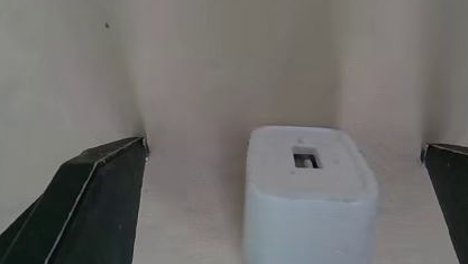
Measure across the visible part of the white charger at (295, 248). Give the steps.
Physical size ≈ 2.3 cm
Edges: (244, 246), (373, 252)
Size in pixels = √((373 - 244)² + (252 - 246)²) = 129 px
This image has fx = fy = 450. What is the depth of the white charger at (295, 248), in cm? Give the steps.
Depth = focal length · physical size / size in pixels = 450 · 2.3 / 129 = 8.0 cm
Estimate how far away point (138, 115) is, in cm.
10.6
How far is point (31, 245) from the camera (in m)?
0.061
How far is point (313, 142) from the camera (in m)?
0.090
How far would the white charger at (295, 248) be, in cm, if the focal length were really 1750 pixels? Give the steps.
Depth = focal length · physical size / size in pixels = 1750 · 2.3 / 129 = 31.2 cm
